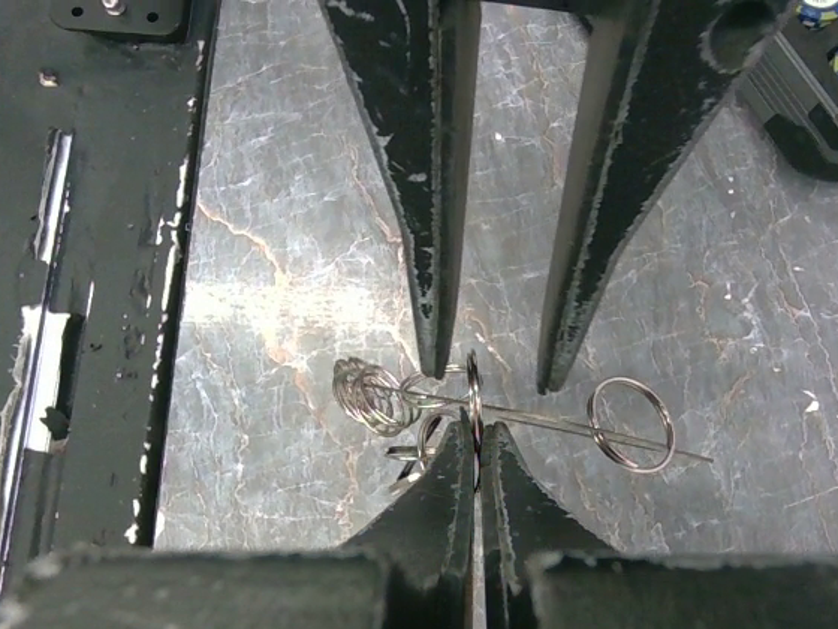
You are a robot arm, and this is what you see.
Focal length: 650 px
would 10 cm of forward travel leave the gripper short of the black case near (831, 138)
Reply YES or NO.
YES

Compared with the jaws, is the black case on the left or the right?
right

